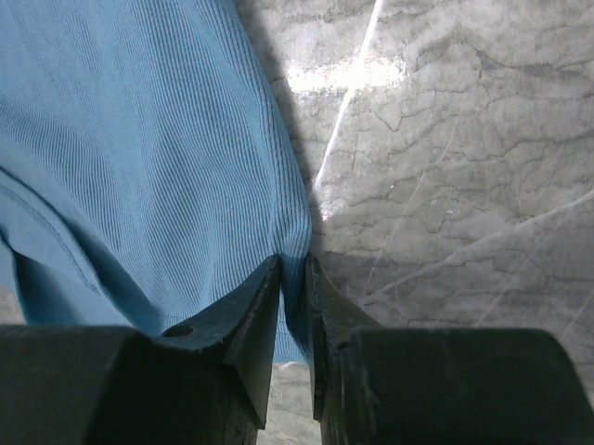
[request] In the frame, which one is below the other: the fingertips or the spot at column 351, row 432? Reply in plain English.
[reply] In the frame, the spot at column 351, row 432 is below the fingertips.
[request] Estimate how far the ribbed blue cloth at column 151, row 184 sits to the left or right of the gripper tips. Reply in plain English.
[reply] Seen from the wrist camera, the ribbed blue cloth is offset from the fingertips by 6.8 cm to the left.
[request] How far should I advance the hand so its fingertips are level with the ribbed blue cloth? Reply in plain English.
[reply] Projected onto the approach axis, the distance from the fingertips to the ribbed blue cloth comes to 4.3 cm.
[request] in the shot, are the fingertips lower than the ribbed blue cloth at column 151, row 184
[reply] Yes.
